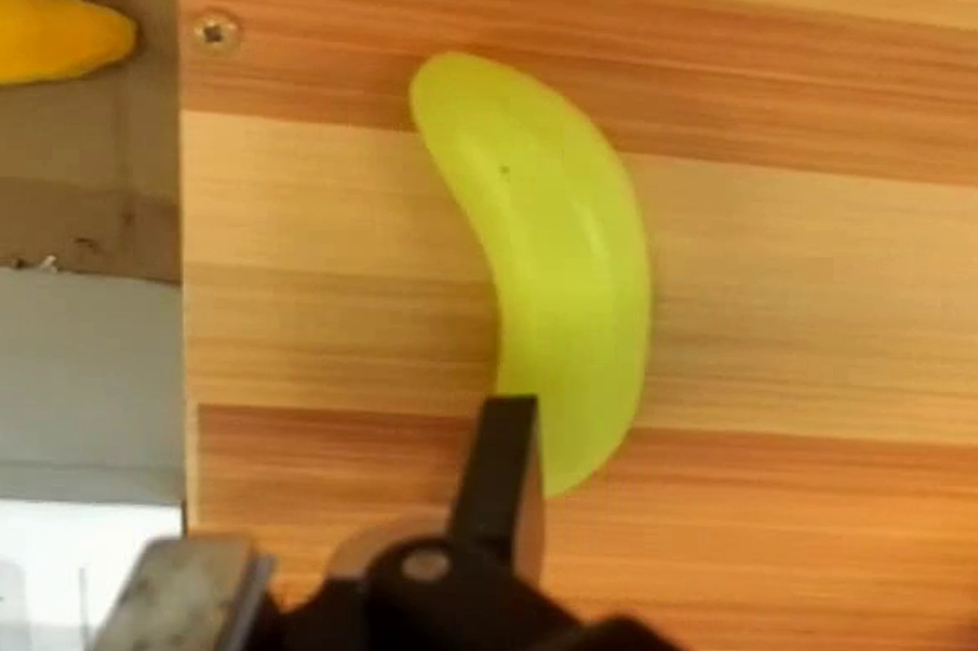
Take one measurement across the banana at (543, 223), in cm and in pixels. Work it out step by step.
Physical size: about 7.7 cm
Opposite edges: (497, 63), (612, 455)
Size in pixels = sqrt((612 - 497)^2 + (455 - 63)^2) = 409 px
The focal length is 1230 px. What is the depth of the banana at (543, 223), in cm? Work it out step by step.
Depth = focal length * physical size / size in pixels = 1230 * 7.7 / 409 = 23.2 cm
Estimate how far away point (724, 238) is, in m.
0.244
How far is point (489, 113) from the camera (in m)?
0.211
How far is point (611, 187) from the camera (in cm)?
21.6
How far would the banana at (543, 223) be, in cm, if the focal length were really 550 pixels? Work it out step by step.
Depth = focal length * physical size / size in pixels = 550 * 7.7 / 409 = 10.4 cm
